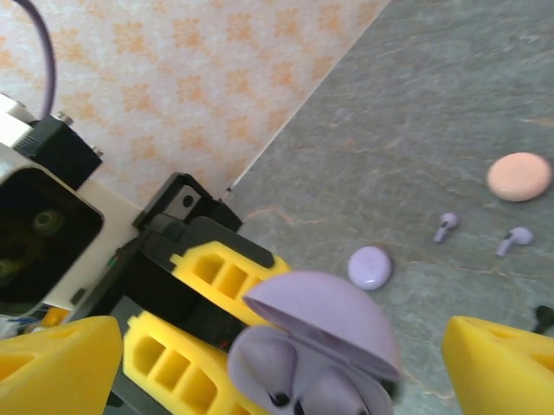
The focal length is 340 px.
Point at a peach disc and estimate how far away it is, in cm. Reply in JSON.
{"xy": [519, 177], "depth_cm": 31.1}
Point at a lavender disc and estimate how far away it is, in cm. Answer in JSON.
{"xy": [370, 266], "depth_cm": 37.2}
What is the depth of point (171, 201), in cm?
15.7
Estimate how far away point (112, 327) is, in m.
0.089
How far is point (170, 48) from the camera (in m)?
0.582
